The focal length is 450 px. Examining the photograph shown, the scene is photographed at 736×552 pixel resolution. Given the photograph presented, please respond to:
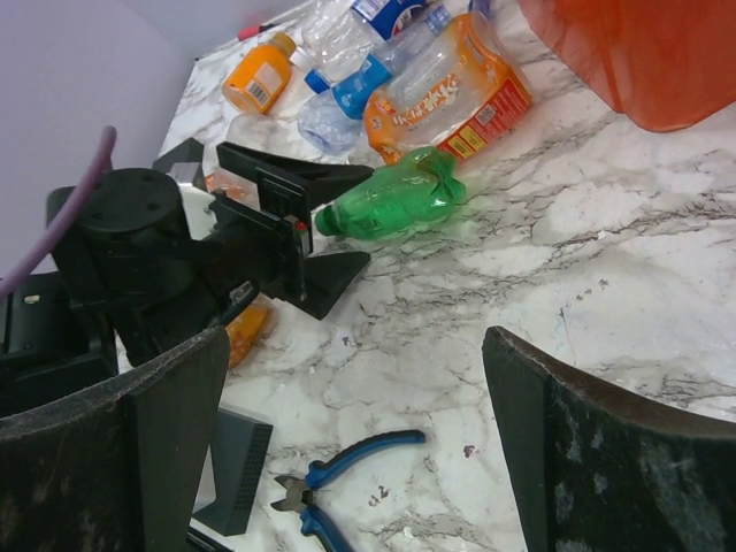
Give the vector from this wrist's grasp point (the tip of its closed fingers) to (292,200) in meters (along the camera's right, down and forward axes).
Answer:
(-0.051, -0.076, 0.174)

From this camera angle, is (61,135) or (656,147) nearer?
(656,147)

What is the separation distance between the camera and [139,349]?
29.6 cm

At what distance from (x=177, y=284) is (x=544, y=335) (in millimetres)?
253

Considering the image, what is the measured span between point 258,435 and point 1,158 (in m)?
0.59

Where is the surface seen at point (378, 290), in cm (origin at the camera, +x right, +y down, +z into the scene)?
(0.7, 1.0, 42.5)

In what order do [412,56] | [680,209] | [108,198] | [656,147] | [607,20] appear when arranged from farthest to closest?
[412,56] > [656,147] > [680,209] > [607,20] > [108,198]

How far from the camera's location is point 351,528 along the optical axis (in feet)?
1.18

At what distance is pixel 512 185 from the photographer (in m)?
0.39

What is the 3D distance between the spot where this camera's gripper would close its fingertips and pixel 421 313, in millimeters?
247

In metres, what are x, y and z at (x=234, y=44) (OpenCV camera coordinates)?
(-0.244, -0.417, 0.792)

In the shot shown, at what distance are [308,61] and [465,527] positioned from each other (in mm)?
560

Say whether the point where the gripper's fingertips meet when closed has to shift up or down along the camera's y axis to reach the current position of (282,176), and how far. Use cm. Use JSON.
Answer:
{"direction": "up", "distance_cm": 9.2}

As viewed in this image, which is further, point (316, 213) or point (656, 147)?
point (316, 213)

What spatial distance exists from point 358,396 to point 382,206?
167 mm

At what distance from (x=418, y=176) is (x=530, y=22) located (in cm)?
20.7

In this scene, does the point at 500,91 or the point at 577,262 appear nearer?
the point at 577,262

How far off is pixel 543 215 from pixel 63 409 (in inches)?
13.65

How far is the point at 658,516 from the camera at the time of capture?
0.06 metres

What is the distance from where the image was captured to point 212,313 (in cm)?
31.4

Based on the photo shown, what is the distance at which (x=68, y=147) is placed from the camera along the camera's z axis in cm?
72.5

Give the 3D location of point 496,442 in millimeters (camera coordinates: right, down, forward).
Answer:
(89, 116, 321)

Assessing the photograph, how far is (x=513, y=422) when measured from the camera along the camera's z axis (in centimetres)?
11.6

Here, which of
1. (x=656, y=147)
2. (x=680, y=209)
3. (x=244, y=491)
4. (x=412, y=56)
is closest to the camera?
(x=680, y=209)

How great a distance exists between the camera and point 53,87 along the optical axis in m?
0.71

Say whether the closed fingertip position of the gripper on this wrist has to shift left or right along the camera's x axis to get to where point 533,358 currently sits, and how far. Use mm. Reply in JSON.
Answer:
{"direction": "right", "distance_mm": 45}

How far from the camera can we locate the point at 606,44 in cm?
29.0
